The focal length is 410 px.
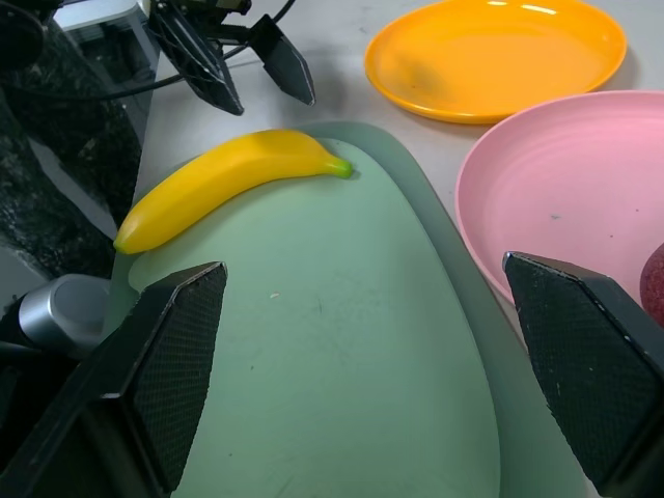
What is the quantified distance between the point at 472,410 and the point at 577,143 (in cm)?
18.8

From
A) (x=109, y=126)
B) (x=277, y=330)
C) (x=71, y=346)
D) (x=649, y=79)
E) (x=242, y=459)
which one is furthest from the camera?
(x=109, y=126)

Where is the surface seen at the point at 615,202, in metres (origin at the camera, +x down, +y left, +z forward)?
(-0.026, -0.162, 0.226)

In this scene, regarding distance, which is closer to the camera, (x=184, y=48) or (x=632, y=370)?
(x=632, y=370)

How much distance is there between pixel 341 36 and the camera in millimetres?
430

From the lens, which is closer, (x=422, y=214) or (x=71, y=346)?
(x=422, y=214)

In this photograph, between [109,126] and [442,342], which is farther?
[109,126]

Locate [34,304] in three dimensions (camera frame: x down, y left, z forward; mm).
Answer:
(53, 277, 383)

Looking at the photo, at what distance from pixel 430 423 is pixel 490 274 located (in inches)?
2.80

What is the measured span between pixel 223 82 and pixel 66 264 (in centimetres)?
67.4

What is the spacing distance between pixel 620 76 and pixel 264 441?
34.5 cm

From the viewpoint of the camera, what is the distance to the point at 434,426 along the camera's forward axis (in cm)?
16.9

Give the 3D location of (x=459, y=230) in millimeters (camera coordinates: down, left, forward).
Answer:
(-10, -76, 235)

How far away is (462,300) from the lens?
8.02 inches

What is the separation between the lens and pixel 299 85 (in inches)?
11.80

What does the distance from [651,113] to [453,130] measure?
0.390 feet

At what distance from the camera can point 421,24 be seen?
38.8 centimetres

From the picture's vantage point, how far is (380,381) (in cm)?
18.6

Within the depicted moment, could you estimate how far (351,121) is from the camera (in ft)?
1.053

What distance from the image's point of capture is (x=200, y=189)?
0.266 meters

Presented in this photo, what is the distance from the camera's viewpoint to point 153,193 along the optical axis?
10.28 inches

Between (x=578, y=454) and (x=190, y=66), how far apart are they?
0.272m

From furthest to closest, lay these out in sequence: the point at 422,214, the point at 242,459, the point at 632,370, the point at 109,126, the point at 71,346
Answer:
the point at 109,126, the point at 71,346, the point at 422,214, the point at 242,459, the point at 632,370
